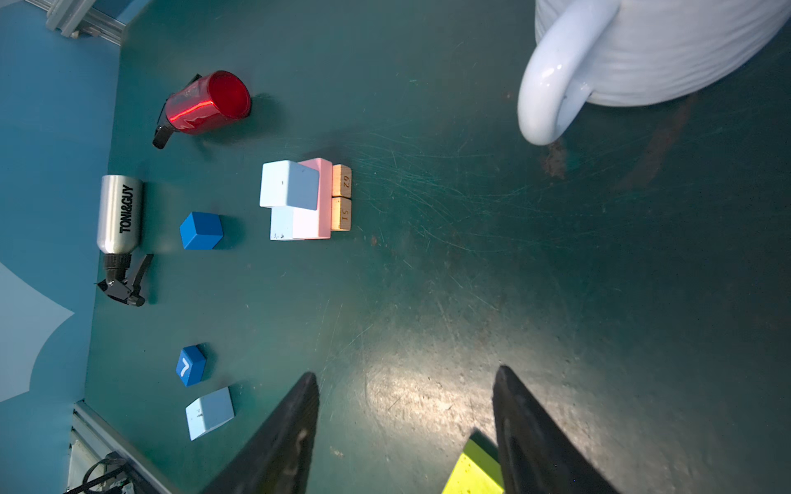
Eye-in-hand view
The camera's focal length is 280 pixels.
Prompt: Follow the gripper's pointing line: does it get within 3 cm of the light-blue cube located at <288, 184>?
Response: No

Prompt: Which horizontal and vertical shift centers the end effector on the red bottle located at <205, 102>?
Response: 19.9 cm left and 6.6 cm up

Prompt: What planar nudge makes the fingers point straight at the yellow-green block located at <474, 470>?
Response: 4.5 cm right and 10.1 cm down

